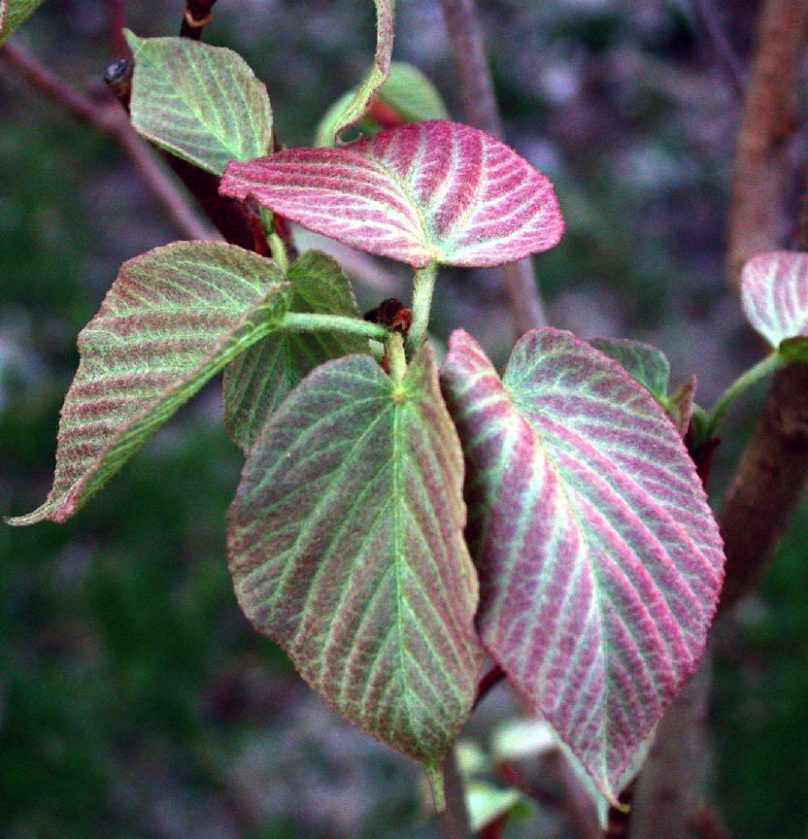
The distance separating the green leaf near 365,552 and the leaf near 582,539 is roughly 2 cm.
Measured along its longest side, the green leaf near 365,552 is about 5 cm.
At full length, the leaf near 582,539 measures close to 5 cm.
